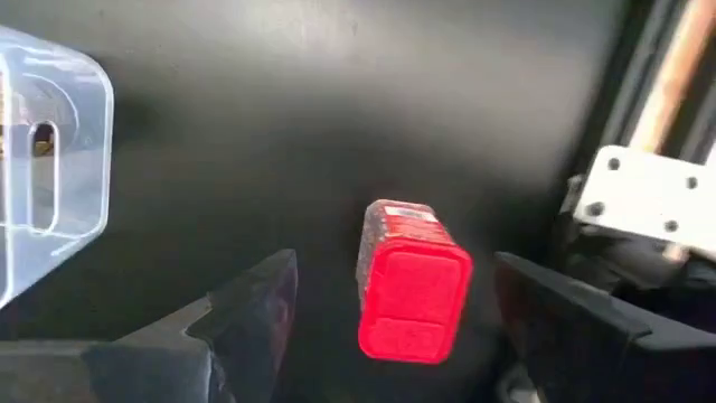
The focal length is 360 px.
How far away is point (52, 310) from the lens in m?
0.258

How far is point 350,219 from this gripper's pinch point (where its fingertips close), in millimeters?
147

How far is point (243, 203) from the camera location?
247 millimetres

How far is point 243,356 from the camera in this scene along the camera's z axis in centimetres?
7.2

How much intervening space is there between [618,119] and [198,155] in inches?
10.87

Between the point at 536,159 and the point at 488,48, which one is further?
the point at 536,159

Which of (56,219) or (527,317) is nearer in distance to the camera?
(527,317)

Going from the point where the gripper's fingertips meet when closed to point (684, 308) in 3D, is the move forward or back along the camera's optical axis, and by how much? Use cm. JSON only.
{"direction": "forward", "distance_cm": 3.7}

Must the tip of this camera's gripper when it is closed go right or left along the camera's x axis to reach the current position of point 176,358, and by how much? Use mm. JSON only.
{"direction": "left", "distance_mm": 37}

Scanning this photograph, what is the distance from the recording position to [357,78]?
231mm

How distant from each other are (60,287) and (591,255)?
0.364m

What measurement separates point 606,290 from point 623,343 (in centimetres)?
16.6

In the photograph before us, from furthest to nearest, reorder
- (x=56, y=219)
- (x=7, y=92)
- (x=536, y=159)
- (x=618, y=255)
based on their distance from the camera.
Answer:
(x=536, y=159) > (x=618, y=255) > (x=56, y=219) > (x=7, y=92)

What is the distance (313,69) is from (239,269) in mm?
146

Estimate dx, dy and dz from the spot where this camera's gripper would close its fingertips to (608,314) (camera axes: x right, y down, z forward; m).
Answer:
(0.035, 0.002, -0.042)

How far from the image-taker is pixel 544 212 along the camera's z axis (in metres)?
0.262

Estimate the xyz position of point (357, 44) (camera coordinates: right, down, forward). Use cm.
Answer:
(-0.3, -10.0, 22.5)

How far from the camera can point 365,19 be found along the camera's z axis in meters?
0.222

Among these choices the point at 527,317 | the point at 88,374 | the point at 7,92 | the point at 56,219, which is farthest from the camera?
the point at 56,219

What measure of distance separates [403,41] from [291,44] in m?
0.070

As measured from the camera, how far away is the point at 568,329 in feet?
0.242

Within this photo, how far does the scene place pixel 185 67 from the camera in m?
0.223

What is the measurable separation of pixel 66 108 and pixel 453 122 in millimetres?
223

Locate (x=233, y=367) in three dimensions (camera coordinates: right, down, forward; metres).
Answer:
(-0.024, 0.031, 0.068)

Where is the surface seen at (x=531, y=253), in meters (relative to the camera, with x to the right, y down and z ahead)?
(0.127, 0.037, 0.270)

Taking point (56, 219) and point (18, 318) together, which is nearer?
point (56, 219)

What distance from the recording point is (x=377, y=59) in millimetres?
228
